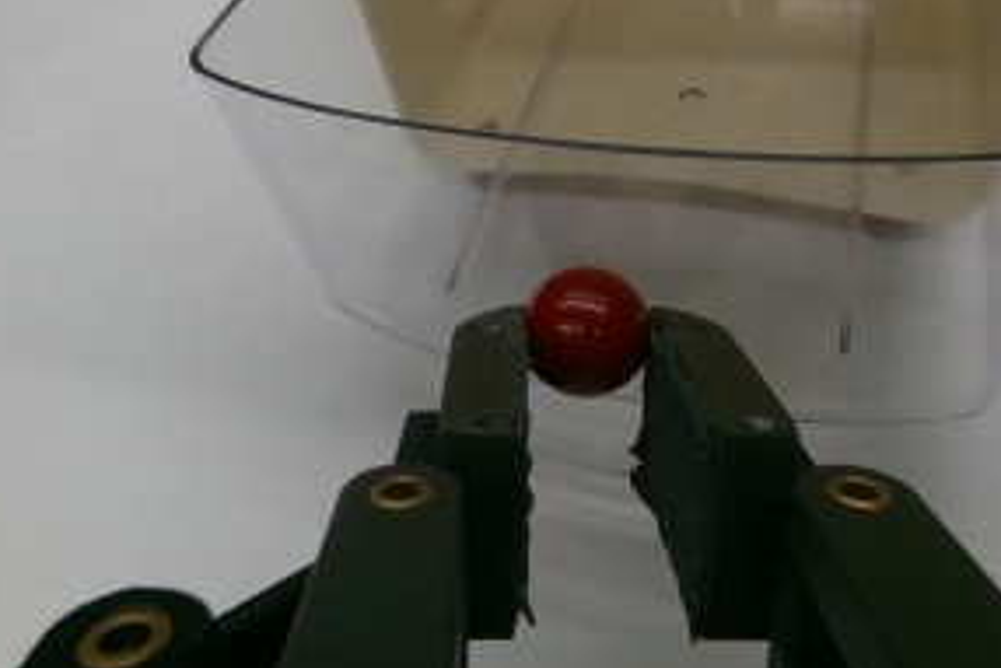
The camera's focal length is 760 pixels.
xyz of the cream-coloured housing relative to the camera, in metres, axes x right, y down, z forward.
(0.060, -0.087, 0.220)

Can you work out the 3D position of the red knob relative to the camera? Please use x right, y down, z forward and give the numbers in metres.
(0.008, 0.000, 0.096)

